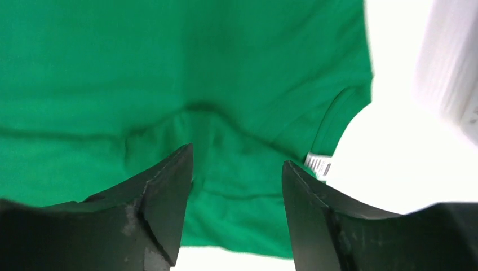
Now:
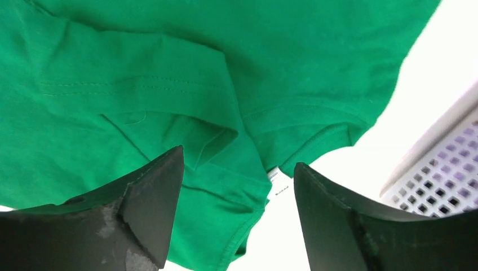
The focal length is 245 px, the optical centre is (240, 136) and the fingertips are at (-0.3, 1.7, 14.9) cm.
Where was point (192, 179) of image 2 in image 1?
[246, 191]
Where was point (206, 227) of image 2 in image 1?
[280, 222]
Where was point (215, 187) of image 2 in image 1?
[268, 189]
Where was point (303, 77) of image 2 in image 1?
[280, 79]
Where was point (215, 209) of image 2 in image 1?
[278, 206]
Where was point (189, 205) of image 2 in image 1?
[255, 210]
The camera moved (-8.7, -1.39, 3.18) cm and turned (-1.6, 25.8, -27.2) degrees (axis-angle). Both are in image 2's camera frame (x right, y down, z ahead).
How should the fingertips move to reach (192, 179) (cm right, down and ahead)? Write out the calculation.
Match in image 1: (246, 191)
Lens distortion: small
With the camera's turn undone = (246, 191) rotated by (1.6, -25.8, 27.2) degrees = (105, 158)
Disparity in x = 105 - 192 = -87 px
Pixels from centre = 105 - 240 = -135 px
Depth = (focal length × move right - pixels from centre × move ahead) / disparity = (245 × (-8.7) - (-135) × 3.18) / (-87) = (-2131.5 - (-429.3)) / (-87) = -1702.2 / (-87) = 19.6 cm
Right of the camera = (x - centre x) × depth / focal length = (192 - 240) × 19.6 / 245 = -3.8 cm
Down from the camera = (y - centre y) × depth / focal length = (179 - 136) × 19.6 / 245 = 3.4 cm
Offset = (right, down, depth) - fingertips = (-3.8, 3.4, 19.6) - (-0.3, 1.7, 14.9) = (-3.5, 1.7, 4.7) cm
Would closing now pinch that exact spot? no
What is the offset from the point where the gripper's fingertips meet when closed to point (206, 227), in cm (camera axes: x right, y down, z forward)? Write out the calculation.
Match in image 1: (280, 222)
Lens distortion: small
With the camera's turn undone = (280, 222) rotated by (1.6, -25.8, 27.2) degrees = (126, 202)
Disparity in x = 126 - 206 = -80 px
Pixels from centre = 126 - 240 = -114 px
Depth = (focal length × move right - pixels from centre × move ahead) / disparity = (245 × (-8.7) - (-114) × 3.18) / (-80) = (-2131.5 - (-362.52)) / (-80) = -1768.98 / (-80) = 22.1 cm
Right of the camera = (x - centre x) × depth / focal length = (206 - 240) × 22.1 / 245 = -3.1 cm
Down from the camera = (y - centre y) × depth / focal length = (227 - 136) × 22.1 / 245 = 8.2 cm
Offset = (right, down, depth) - fingertips = (-3.1, 8.2, 22.1) - (-0.3, 1.7, 14.9) = (-2.8, 6.5, 7.2) cm
Would closing now pinch that exact spot? no
